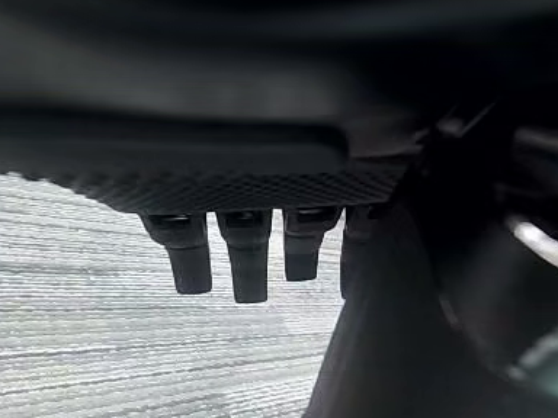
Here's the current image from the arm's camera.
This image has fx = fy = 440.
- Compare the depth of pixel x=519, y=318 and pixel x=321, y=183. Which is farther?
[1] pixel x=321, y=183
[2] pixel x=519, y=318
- 1
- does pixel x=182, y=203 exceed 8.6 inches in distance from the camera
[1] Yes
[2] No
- 2
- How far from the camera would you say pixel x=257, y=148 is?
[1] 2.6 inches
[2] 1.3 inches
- 1
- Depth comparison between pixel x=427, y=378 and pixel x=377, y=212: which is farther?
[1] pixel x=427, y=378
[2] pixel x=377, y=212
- 2
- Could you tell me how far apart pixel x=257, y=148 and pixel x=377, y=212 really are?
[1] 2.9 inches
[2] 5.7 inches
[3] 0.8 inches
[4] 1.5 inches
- 4
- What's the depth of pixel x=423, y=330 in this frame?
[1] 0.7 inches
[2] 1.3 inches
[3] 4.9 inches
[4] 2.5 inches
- 4
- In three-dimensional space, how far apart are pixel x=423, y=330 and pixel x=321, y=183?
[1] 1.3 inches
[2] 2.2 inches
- 1
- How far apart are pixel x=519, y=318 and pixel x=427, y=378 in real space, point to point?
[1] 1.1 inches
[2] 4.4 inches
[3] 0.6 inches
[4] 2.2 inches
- 3
